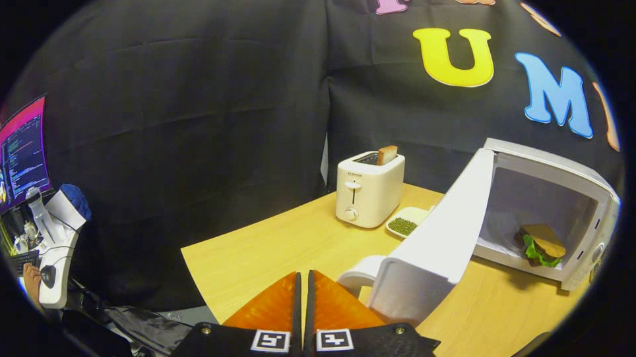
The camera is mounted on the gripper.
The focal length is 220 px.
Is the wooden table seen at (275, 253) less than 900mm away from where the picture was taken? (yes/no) yes
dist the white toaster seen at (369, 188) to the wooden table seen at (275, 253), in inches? 9.7in
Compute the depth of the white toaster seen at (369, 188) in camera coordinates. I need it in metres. 0.444m
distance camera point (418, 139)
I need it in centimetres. 76.2cm
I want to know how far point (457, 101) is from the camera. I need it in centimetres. 61.4cm
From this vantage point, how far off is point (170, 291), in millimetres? 685mm
